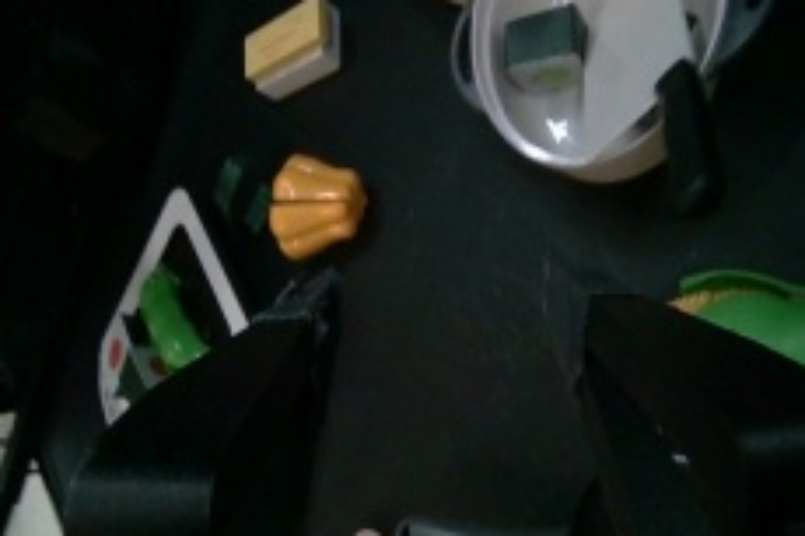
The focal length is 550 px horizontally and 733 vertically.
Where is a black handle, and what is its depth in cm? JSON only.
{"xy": [694, 162], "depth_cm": 17.0}
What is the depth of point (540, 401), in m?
0.288
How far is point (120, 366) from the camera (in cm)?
42.2
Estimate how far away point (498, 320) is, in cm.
30.8
